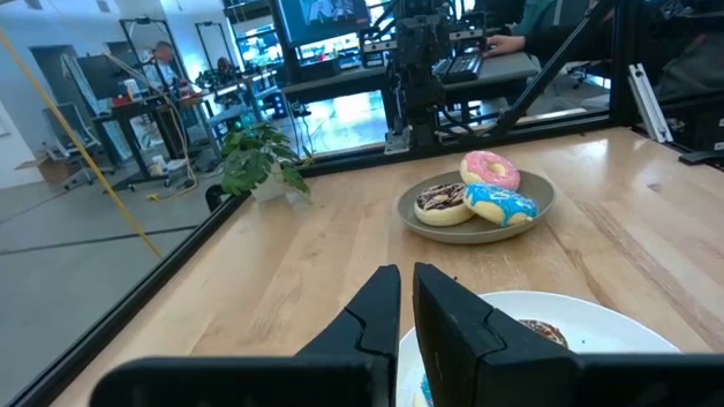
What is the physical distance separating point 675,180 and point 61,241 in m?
4.096

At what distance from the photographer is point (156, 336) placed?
16.04 inches

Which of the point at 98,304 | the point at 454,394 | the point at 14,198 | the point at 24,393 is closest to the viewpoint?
the point at 454,394

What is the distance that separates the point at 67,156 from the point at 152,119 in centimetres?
174.3

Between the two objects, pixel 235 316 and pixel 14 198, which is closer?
pixel 235 316

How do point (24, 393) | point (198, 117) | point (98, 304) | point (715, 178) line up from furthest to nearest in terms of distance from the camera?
point (198, 117) > point (98, 304) > point (715, 178) > point (24, 393)

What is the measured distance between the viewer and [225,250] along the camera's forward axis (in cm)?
56.0

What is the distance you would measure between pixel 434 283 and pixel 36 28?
5107 millimetres

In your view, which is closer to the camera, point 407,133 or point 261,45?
point 407,133

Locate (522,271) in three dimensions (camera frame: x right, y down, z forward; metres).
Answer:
(0.162, 0.068, 0.371)

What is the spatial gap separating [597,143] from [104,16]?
16.136ft

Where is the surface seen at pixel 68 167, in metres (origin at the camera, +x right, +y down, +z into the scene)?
(-3.533, -0.429, 4.504)

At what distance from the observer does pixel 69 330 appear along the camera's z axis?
2.009 m

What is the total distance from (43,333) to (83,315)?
0.625 ft

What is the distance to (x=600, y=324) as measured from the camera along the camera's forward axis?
27.3 cm

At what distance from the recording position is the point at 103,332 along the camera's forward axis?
1.342 feet

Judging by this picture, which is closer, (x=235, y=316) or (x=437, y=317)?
(x=437, y=317)

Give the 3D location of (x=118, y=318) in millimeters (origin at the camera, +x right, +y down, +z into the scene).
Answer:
(-282, 134, 431)

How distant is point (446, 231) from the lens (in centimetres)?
45.9

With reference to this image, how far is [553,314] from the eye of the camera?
29.6 centimetres

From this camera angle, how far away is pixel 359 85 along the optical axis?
1.200 metres

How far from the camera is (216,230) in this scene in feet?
2.094

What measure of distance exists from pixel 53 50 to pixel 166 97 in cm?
131.2
